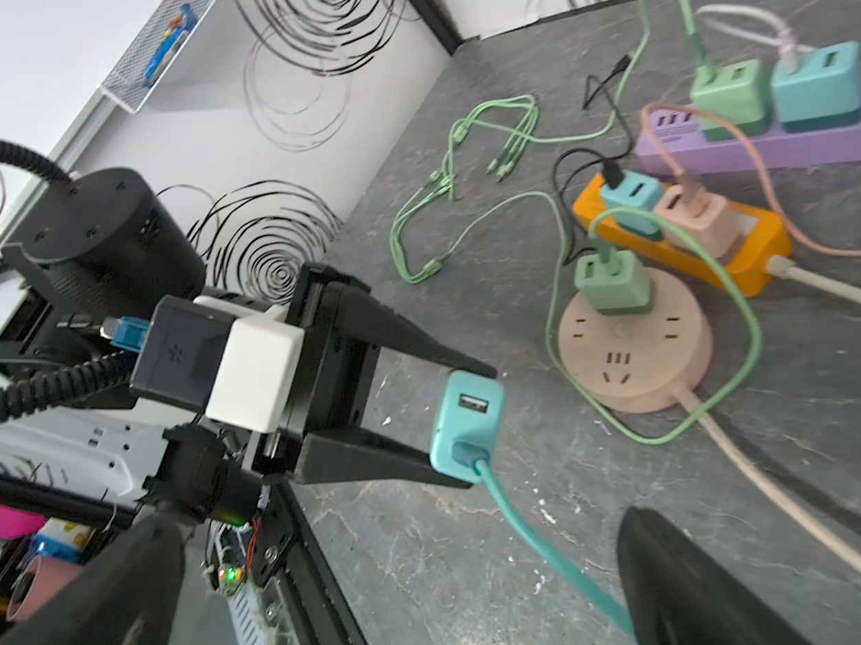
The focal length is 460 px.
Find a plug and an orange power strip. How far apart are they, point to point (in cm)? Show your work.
Plug: at (819, 95), depth: about 29.6 cm
Orange power strip: at (764, 230), depth: about 30.8 cm
Offset in the image plane: about 8.4 cm
Depth offset = 30.8 - 29.6 = 1.2 cm
Straight-line distance = sqrt(offset in the image plane^2 + depth offset^2) = sqrt(8.4^2 + 1.2^2) = 8.5 cm
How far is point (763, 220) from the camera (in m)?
0.31
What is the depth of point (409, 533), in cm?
41.7
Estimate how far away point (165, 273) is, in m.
0.22
